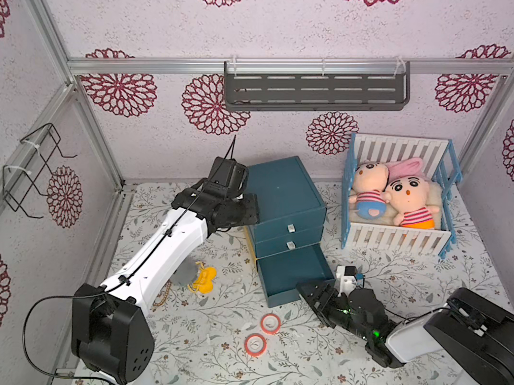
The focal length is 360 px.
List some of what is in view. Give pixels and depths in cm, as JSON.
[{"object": "teal drawer cabinet", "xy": [285, 243], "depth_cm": 94.0}, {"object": "plush doll blue outfit", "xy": [370, 179], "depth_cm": 104.6}, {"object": "yellow flower toy", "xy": [204, 283], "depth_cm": 98.9}, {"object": "white blue toy crib", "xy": [439, 156], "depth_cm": 109.0}, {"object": "grey plush keychain", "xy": [186, 274], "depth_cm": 94.5}, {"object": "plush doll striped shirt", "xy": [408, 196], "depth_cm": 99.8}]
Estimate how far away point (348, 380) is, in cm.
83.0
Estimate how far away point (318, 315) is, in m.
0.831
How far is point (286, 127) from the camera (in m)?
1.134
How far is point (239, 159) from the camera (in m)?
1.220
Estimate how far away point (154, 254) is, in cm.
51.3
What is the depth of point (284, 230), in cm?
87.2
